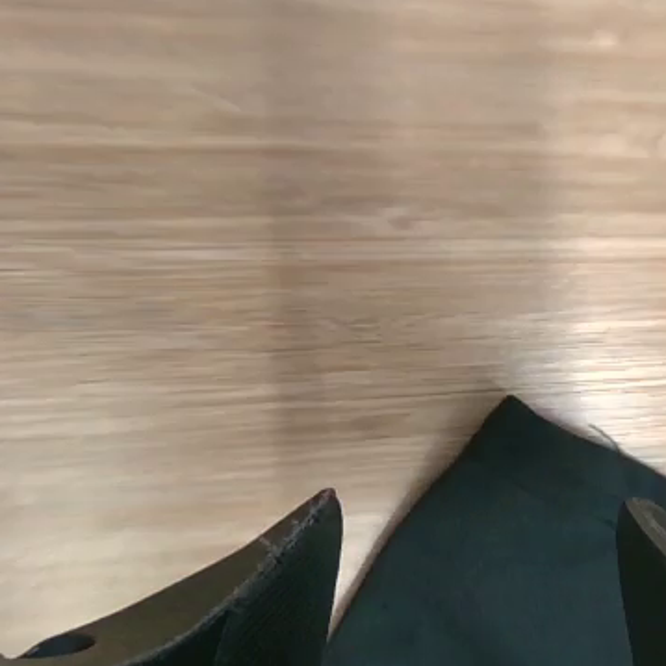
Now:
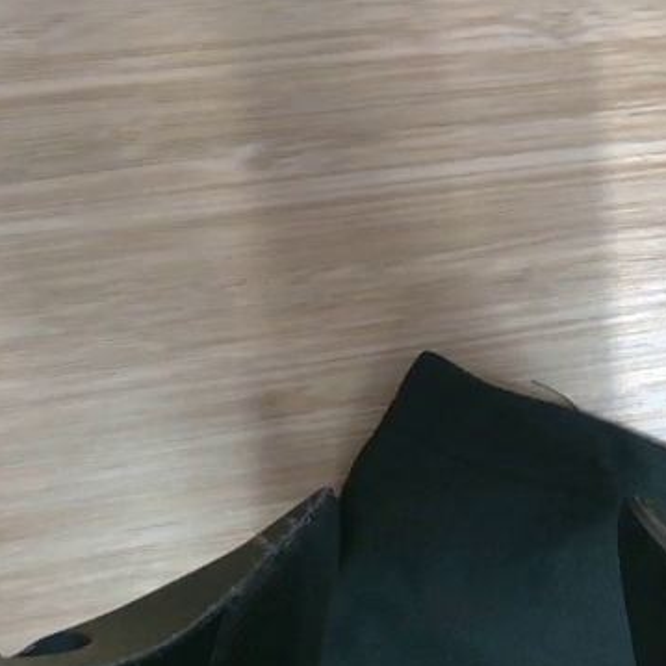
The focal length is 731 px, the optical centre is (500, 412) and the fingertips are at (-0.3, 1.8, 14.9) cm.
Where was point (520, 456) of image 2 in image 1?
[573, 491]
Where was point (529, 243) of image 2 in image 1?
[606, 312]
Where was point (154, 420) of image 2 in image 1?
[275, 431]
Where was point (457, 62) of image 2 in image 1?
[570, 160]
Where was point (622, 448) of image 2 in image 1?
[655, 488]
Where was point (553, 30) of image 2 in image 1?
[649, 144]
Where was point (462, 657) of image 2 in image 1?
out of view
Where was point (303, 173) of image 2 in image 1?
[436, 235]
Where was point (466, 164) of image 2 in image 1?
[566, 242]
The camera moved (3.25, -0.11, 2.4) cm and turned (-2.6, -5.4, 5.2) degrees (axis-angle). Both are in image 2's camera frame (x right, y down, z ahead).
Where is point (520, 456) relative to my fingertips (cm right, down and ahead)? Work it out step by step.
Match in image 1: (573, 491)
Lens distortion: small
With the camera's turn undone = (573, 491) rotated by (2.6, 5.4, -5.2) degrees = (648, 448)
Parallax in x = 648 - 520 = 128 px
Pixels from centre = 648 - 500 = 148 px
Depth = (focal length * move right - pixels from centre * move ahead) / parallax = (731 * 3.25 - 148 * 2.4) / 128 = (2375.75 - 355.2) / 128 = 2020.55 / 128 = 15.8 cm
Right of the camera = (x - centre x) * depth / focal length = (520 - 500) * 15.8 / 731 = 0.4 cm
Down from the camera = (y - centre y) * depth / focal length = (456 - 412) * 15.8 / 731 = 1.0 cm
Offset = (right, down, depth) - fingertips = (0.4, 1.0, 15.8) - (-0.3, 1.8, 14.9) = (0.7, -0.8, 0.9) cm
Would closing now pinch that exact spot? maybe
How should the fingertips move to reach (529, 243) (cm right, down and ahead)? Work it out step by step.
Match in image 1: (606, 312)
Lens distortion: small
With the camera's turn undone = (606, 312) rotated by (2.6, 5.4, -5.2) degrees = (667, 263)
Parallax in x = 667 - 529 = 138 px
Pixels from centre = 667 - 500 = 167 px
Depth = (focal length * move right - pixels from centre * move ahead) / parallax = (731 * 3.25 - 167 * 2.4) / 138 = (2375.75 - 400.8) / 138 = 1974.95 / 138 = 14.3 cm
Right of the camera = (x - centre x) * depth / focal length = (529 - 500) * 14.3 / 731 = 0.6 cm
Down from the camera = (y - centre y) * depth / focal length = (243 - 412) * 14.3 / 731 = -3.3 cm
Offset = (right, down, depth) - fingertips = (0.6, -3.3, 14.3) - (-0.3, 1.8, 14.9) = (0.9, -5.1, -0.6) cm
Would closing now pinch that exact spot? no
